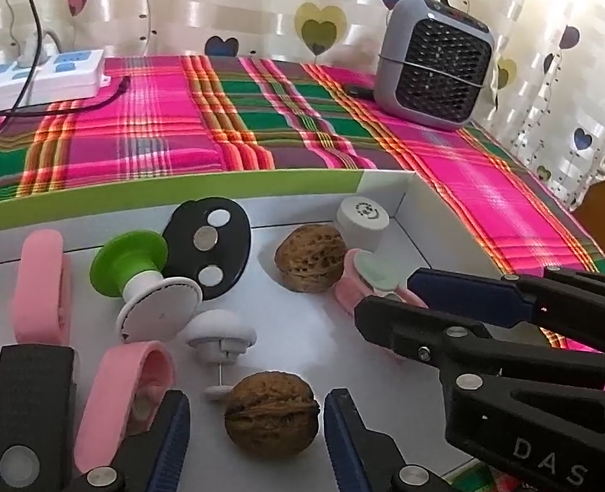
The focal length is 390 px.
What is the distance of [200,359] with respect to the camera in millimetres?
128

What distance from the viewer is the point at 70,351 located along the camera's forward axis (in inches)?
4.15

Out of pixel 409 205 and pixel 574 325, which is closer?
pixel 574 325

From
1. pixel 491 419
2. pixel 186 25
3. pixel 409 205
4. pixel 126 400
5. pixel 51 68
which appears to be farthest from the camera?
pixel 186 25

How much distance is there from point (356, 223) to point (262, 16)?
1.252 ft

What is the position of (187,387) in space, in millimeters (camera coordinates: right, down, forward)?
(-41, 50, 130)

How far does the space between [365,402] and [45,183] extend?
206 millimetres

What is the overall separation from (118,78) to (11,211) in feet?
0.825

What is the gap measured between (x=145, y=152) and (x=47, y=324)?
149mm

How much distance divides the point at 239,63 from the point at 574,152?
2.444ft

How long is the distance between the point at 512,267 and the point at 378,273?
13.6 centimetres

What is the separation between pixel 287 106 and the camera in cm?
33.9

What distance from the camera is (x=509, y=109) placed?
62.5cm

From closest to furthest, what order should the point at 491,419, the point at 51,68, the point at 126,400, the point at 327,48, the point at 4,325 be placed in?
1. the point at 491,419
2. the point at 126,400
3. the point at 4,325
4. the point at 51,68
5. the point at 327,48

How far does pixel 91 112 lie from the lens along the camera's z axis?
0.872 feet

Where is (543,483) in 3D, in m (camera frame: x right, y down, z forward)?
(0.056, 0.049, 0.064)

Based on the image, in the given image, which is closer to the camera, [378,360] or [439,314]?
[439,314]

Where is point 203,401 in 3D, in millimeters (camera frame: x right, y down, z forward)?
(-34, 54, 128)

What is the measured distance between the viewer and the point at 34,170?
19.8cm

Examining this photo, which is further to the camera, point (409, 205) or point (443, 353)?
point (409, 205)

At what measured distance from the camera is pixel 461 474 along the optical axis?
5.03 inches

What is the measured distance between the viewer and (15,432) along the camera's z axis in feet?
0.262

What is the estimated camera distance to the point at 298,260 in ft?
0.533
